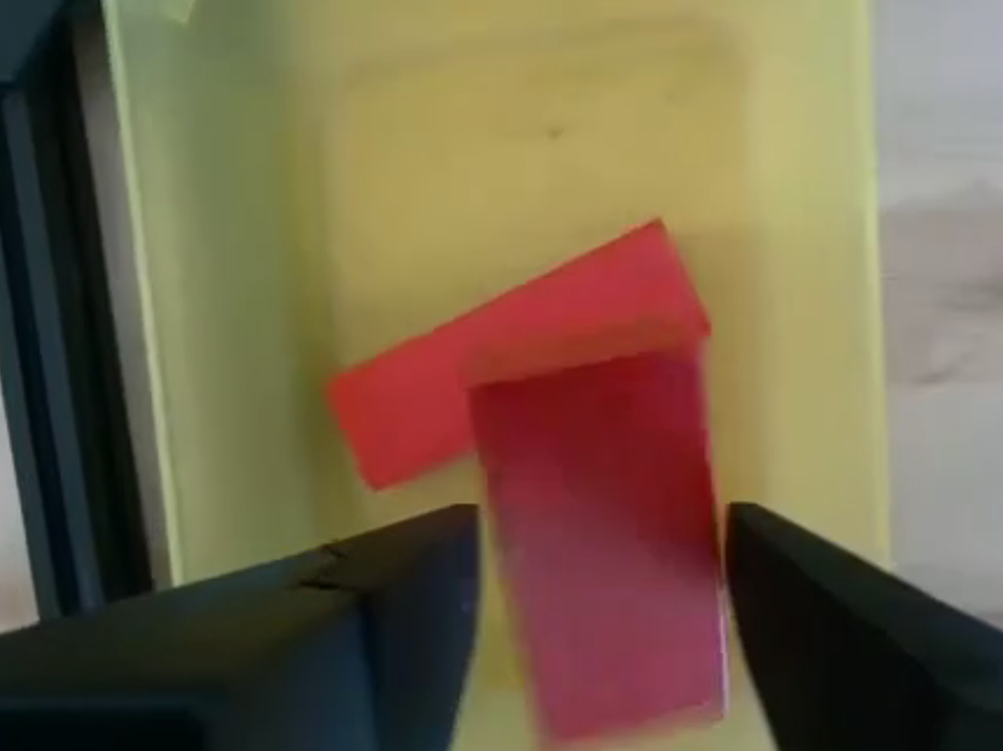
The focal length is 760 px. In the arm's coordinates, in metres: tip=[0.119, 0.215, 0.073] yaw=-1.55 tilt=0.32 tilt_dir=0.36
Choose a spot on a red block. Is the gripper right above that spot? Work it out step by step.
Red block: pixel (614, 295)
Where the gripper would land: (601, 540)
Gap right in the image ≈ 0.001 m
Gap up in the image ≈ 0.043 m
Image right, in the arm's axes = (cos(yaw), sin(yaw)) = (cos(-1.55), sin(-1.55)) = (0.021, -1.000)
Image up, in the arm's axes = (-sin(yaw), cos(yaw)) = (1.000, 0.021)
Move = gap right × image right + gap up × image up = 0.001 × (0.021, -1.000) + 0.043 × (1.000, 0.021) = (0.043, 0.000) m
Target = tip + move = (0.119, 0.215) + (0.043, 0.000) = (0.162, 0.215) m
Length of the move = √(0.043² + 0.000²) = 0.043 m
Lined up (within 0.02 m)? 0.043 ≥ 0.02, so no
